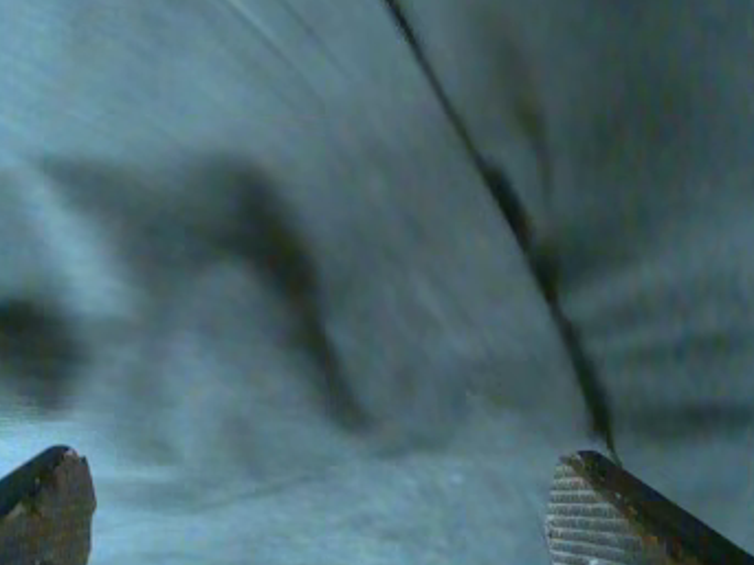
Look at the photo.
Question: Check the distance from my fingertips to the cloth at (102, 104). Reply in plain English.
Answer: 0.090m in a straight line.

